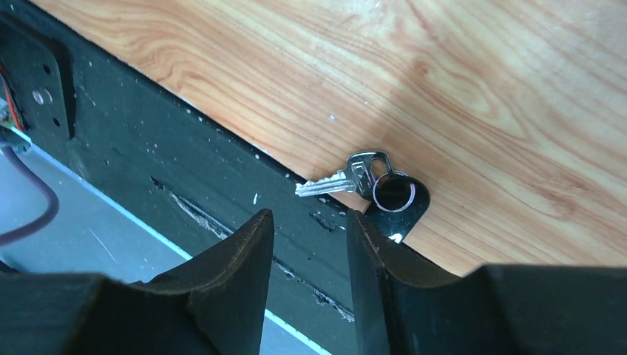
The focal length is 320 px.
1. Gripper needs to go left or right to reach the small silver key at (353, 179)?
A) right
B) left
A
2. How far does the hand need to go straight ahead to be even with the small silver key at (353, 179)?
0.011 m
